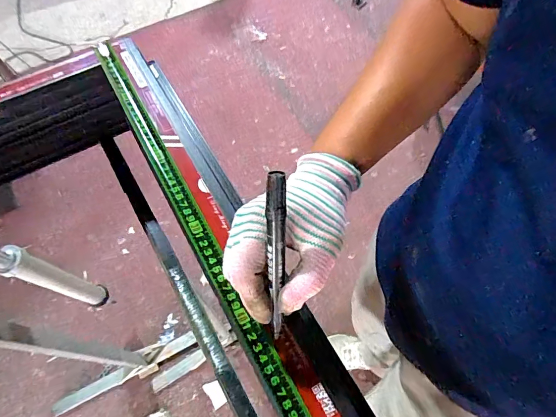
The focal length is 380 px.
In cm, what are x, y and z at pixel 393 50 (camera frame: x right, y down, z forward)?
(11.2, -15.4, 36.5)

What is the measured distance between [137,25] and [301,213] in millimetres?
2611

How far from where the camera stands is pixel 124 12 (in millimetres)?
2387

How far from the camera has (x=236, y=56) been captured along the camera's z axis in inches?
81.62

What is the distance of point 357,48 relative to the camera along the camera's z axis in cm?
203.9

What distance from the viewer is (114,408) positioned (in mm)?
1247

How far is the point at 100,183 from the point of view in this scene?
163.7 cm

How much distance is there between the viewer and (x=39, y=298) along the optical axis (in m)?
1.367

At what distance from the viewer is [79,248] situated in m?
1.569

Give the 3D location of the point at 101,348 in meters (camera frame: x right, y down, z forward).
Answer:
(-0.623, 0.496, 1.326)

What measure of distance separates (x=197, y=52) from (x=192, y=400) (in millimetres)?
1698

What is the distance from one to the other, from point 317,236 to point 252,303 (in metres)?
0.070

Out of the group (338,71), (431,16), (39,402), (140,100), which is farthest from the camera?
(338,71)

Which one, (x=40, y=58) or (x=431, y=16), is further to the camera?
(x=40, y=58)

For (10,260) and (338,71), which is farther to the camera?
(338,71)

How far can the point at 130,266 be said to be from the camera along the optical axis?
1.483 metres

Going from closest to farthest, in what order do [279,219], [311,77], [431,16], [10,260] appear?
[279,219] < [431,16] < [10,260] < [311,77]

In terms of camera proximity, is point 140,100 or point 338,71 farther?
point 338,71

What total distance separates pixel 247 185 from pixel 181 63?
2.749 feet

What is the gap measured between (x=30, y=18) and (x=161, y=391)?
2.256 m

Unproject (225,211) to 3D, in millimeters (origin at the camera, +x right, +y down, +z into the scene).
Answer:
(-53, 3, 384)

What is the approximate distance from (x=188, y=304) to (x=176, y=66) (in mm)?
1792

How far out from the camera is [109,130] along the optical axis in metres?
0.612
